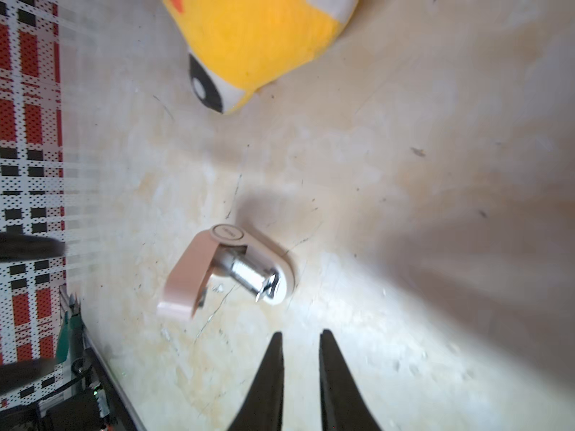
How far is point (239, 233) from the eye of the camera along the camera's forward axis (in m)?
0.170

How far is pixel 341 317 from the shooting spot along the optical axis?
13.5 cm

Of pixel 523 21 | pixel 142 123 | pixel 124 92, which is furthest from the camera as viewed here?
pixel 124 92

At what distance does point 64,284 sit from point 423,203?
0.790 metres

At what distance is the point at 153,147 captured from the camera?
25.5 centimetres

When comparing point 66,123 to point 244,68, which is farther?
point 66,123

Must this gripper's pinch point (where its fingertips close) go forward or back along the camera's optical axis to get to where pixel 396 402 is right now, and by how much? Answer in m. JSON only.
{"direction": "forward", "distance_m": 0.024}

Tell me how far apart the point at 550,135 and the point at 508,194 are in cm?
2.1

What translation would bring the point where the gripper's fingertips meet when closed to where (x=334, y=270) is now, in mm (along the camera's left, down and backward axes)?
(-23, -20, -39)

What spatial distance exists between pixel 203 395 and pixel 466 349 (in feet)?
0.754

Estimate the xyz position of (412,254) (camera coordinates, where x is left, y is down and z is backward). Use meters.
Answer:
(-0.057, 0.017, -0.108)

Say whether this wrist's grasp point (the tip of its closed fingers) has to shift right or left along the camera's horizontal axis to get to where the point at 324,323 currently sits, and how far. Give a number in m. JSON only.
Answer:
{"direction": "right", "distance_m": 0.018}

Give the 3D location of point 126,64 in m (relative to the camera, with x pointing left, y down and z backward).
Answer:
(0.182, -0.160, -0.280)

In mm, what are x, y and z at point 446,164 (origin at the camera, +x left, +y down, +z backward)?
(-66, -20, -96)

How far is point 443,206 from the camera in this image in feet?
0.324

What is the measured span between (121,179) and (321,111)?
0.294 metres

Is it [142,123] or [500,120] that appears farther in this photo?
[142,123]

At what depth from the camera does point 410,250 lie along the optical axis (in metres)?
0.109

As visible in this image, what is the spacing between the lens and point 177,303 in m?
0.119

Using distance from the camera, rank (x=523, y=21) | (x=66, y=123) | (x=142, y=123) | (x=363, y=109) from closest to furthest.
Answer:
(x=523, y=21) < (x=363, y=109) < (x=142, y=123) < (x=66, y=123)

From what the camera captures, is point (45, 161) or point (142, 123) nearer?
point (142, 123)

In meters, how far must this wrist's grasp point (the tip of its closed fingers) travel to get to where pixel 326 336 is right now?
0.014

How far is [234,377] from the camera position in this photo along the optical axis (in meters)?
0.200

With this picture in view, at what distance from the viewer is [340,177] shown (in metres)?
0.126

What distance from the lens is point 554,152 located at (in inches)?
3.02

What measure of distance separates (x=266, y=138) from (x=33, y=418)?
453 millimetres

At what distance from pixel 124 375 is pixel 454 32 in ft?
1.621
